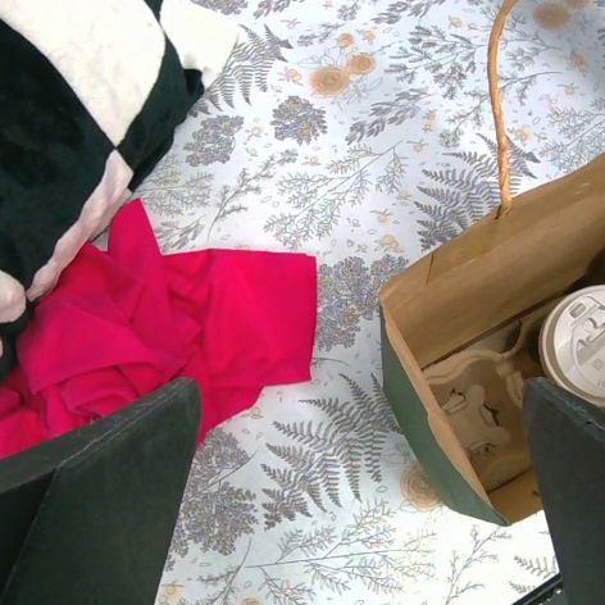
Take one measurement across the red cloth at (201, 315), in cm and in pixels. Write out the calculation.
Real size ~ 24.3 cm
Endpoints: (21, 335), (315, 303)
Size in pixels = sqrt((315 - 21)**2 + (335 - 303)**2) = 296 px
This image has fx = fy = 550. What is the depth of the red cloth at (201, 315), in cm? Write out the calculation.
Depth = focal length * real size / size in pixels = 550 * 24.3 / 296 = 45.2 cm
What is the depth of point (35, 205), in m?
0.409
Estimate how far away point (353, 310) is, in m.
0.516
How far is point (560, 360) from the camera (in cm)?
38.7
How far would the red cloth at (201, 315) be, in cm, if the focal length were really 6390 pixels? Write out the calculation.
Depth = focal length * real size / size in pixels = 6390 * 24.3 / 296 = 524.6 cm
